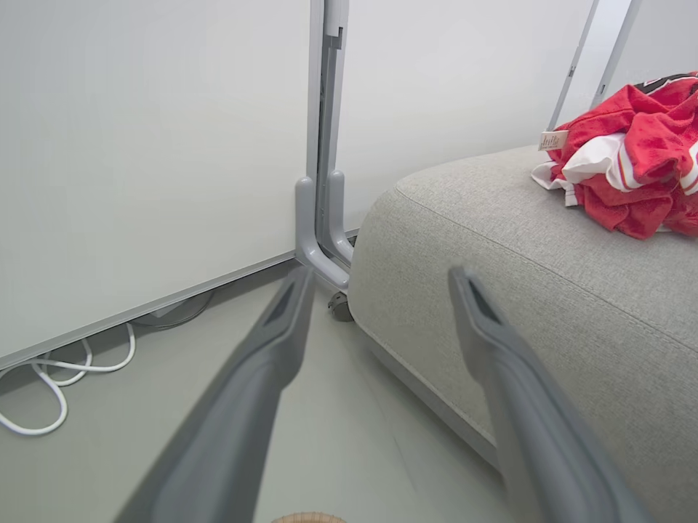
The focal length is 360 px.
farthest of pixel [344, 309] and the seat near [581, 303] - pixel [344, 309]
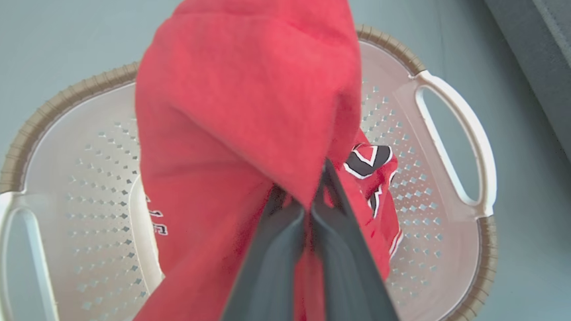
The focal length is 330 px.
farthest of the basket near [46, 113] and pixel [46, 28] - pixel [46, 28]
